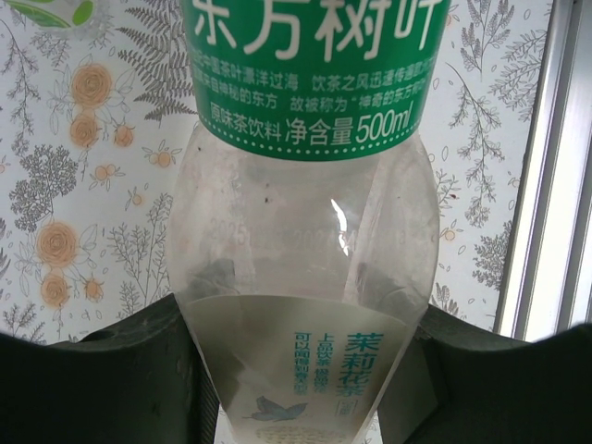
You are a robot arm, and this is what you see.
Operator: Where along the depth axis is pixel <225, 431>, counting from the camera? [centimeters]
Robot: 30.4 cm
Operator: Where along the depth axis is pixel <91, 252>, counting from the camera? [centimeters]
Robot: 32.2 cm
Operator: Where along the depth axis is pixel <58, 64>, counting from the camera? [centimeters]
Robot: 32.8 cm
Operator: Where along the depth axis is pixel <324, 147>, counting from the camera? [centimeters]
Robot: 5.3 cm
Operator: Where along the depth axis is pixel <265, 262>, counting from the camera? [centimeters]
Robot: 6.1 cm
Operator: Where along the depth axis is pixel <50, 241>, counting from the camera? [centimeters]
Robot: 32.8 cm
